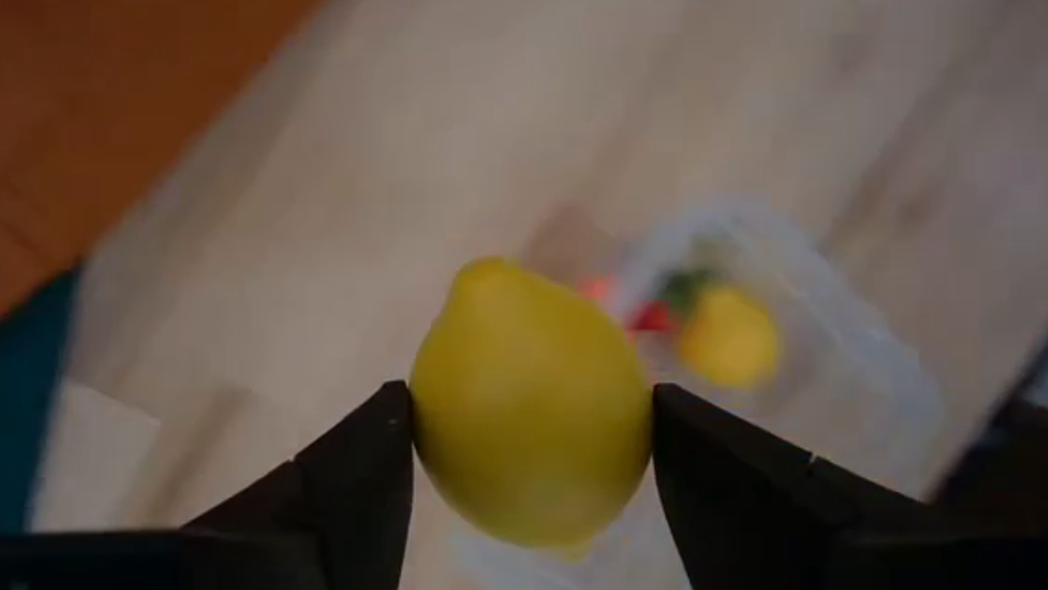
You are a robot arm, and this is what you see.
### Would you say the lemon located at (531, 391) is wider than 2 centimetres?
Yes.

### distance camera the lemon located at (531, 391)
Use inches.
3.6 inches.

